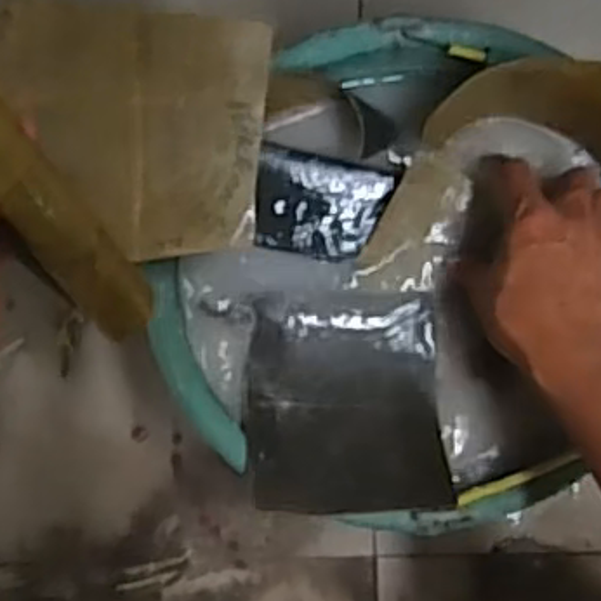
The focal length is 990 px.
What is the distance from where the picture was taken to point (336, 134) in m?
0.60

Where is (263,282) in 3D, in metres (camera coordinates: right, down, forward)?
(-0.023, -0.011, 0.596)

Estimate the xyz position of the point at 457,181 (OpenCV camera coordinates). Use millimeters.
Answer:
(94, -71, 604)

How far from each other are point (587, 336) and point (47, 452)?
44.3 centimetres

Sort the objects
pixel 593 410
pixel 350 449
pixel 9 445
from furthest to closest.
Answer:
pixel 9 445
pixel 350 449
pixel 593 410

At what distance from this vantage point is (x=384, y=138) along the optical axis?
0.61m

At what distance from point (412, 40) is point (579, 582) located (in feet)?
1.36

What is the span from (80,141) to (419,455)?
0.845ft

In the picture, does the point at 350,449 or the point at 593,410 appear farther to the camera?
the point at 350,449

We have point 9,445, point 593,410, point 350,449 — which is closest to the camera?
point 593,410

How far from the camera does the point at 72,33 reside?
425 millimetres

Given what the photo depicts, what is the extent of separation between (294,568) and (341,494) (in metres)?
0.23

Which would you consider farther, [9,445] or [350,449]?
[9,445]

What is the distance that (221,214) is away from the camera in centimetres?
50.1

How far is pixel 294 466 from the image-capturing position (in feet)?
1.80

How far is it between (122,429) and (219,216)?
31.5 cm

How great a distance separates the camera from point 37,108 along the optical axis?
1.398 feet

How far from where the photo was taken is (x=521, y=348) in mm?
505

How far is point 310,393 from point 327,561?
8.85 inches

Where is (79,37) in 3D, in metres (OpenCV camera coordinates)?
(-0.095, -0.112, 0.427)

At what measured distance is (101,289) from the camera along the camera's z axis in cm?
41.3

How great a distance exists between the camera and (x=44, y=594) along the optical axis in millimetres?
740
